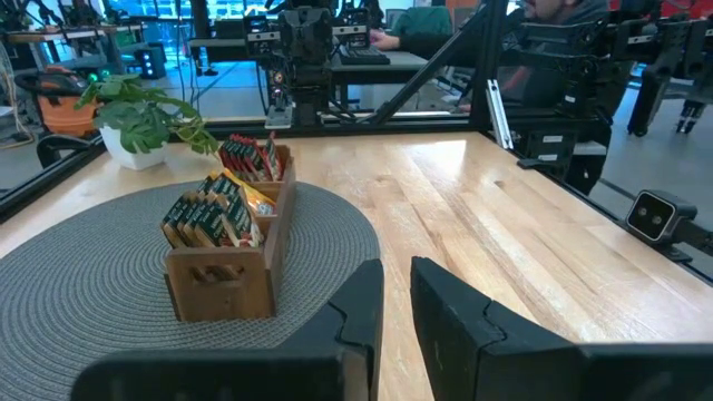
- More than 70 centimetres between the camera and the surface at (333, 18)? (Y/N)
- N
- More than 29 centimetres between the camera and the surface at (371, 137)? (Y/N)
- Y
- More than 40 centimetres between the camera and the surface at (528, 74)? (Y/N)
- Y
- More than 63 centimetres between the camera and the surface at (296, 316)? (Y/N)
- N
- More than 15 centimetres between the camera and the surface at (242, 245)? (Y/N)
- Y
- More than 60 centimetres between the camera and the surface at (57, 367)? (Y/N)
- N
